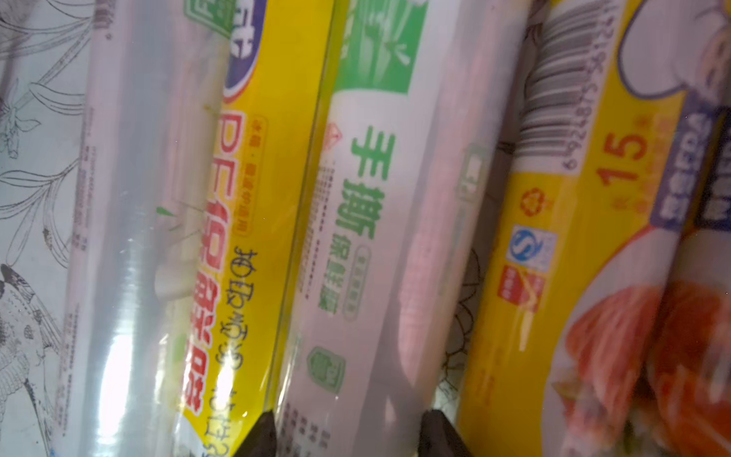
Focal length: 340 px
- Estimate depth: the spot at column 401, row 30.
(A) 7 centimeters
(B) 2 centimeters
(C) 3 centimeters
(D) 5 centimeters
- A
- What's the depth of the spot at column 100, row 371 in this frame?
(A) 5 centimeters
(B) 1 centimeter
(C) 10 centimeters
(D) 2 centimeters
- C
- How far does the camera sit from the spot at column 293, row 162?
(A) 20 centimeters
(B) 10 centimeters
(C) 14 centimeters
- B
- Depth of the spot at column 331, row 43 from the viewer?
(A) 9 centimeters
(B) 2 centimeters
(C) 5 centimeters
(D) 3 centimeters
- A
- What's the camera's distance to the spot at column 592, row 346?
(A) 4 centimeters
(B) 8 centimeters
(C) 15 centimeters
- B
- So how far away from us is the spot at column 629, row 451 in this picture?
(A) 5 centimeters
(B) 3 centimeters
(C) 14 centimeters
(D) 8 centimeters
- D
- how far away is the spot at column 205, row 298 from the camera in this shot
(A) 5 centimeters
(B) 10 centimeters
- B
